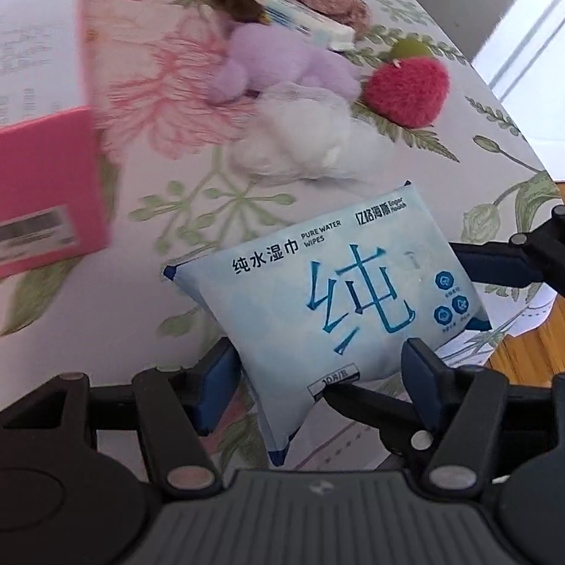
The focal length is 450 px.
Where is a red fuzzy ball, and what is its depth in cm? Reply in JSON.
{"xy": [408, 92], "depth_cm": 31.2}
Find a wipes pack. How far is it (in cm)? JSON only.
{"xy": [318, 303], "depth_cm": 17.0}
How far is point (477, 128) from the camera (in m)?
0.375
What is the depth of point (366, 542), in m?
0.046
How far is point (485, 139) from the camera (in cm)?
37.2
